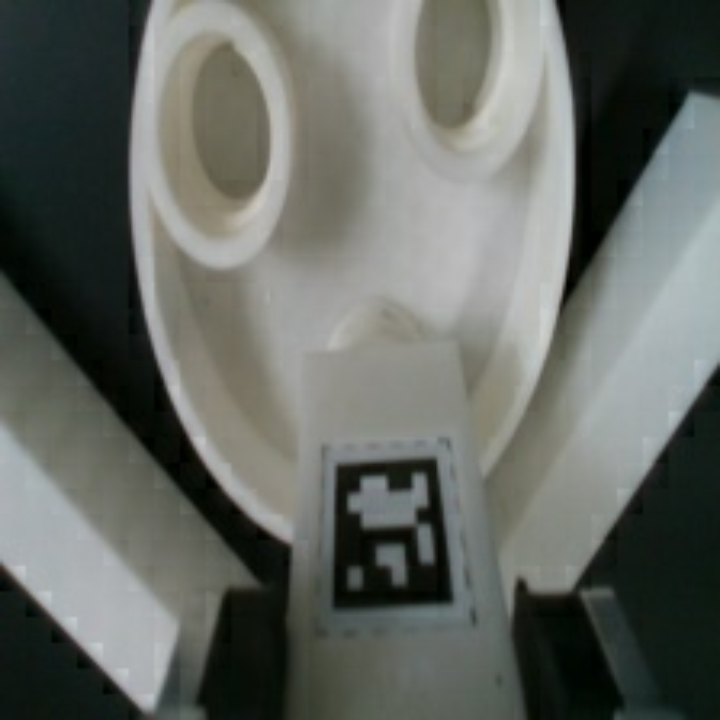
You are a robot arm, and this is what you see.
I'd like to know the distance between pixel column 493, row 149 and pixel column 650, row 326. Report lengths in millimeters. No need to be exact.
46 millimeters
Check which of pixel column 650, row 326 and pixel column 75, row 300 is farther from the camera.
pixel column 75, row 300
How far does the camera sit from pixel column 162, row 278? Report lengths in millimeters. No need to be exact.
133 millimeters
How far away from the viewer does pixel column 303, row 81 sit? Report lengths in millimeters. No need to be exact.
135 millimeters
